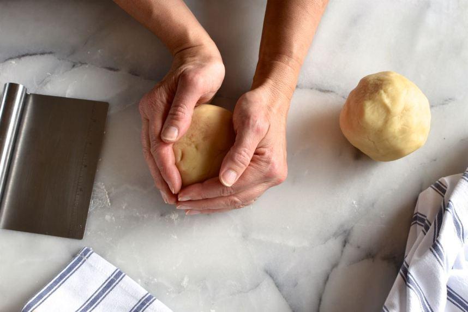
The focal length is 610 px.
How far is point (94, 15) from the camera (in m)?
0.772
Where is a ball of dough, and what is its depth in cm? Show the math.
Position in the image: (385, 116)
Edges: (345, 103), (428, 130)
Size in the image = sqrt((428 - 345)^2 + (130 - 103)^2) = 87 px
True size: about 9.6 cm
Distance from the camera = focal length * true size / size in the image = 610 * 9.6 / 87 = 67.3 cm
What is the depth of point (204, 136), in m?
0.648
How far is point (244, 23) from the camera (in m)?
0.765
